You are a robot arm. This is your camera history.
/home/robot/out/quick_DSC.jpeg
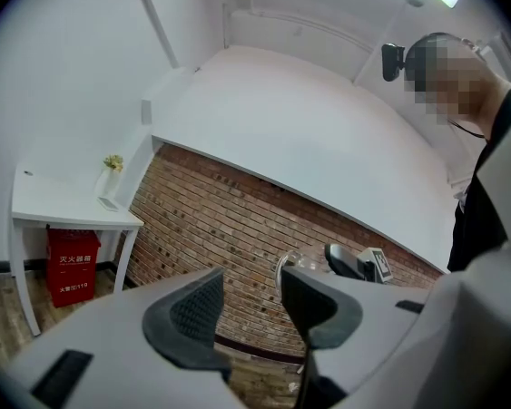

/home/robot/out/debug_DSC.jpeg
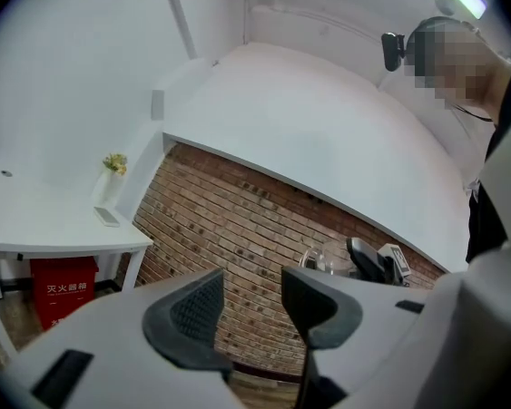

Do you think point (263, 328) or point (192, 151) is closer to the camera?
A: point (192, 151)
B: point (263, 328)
B
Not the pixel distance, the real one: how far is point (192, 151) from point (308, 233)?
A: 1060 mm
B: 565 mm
A
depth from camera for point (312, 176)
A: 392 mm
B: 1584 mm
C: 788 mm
C
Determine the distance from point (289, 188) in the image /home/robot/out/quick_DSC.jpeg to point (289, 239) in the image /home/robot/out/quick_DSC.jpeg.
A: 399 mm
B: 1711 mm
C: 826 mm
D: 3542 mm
A
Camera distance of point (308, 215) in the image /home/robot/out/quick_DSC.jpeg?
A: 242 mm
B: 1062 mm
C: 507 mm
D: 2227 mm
B
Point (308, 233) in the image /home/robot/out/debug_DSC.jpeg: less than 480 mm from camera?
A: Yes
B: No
B
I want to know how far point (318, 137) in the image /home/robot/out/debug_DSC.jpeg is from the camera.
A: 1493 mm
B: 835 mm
B
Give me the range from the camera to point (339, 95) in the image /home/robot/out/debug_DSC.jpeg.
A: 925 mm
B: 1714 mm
A
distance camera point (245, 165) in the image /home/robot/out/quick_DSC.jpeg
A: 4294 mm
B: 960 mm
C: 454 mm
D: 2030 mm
B
